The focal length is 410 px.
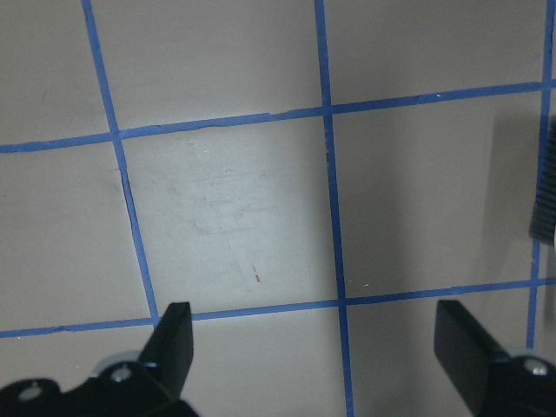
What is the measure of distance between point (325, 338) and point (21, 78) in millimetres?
468

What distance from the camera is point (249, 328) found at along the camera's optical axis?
523mm

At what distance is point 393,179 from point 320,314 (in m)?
0.192

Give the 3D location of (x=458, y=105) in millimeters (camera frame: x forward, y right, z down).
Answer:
(448, 191, -113)

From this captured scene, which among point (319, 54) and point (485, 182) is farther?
point (485, 182)

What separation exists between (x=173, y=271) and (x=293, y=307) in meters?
0.156

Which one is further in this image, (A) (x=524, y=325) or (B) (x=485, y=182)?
(A) (x=524, y=325)

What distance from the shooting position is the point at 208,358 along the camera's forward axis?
0.535 metres

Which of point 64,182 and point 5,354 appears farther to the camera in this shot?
point 5,354

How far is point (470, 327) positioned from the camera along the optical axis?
119mm

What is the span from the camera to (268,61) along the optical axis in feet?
1.429

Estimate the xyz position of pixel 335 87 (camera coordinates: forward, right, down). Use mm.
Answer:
(443, 55, -131)

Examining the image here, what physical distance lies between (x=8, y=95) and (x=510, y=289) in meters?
0.632

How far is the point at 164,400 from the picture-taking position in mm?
92

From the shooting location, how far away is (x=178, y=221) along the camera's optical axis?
1.589ft

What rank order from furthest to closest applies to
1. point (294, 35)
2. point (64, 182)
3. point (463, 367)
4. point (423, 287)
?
point (423, 287) → point (64, 182) → point (294, 35) → point (463, 367)

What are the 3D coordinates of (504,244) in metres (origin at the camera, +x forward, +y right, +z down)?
(0.492, 0.266, 0.045)

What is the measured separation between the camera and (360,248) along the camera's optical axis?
493mm

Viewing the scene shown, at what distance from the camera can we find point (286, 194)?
18.71 inches

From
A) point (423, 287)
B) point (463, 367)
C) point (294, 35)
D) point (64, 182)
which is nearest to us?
point (463, 367)

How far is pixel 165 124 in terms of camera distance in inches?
17.85

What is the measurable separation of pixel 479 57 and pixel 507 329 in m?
0.340

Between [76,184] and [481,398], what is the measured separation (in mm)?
475
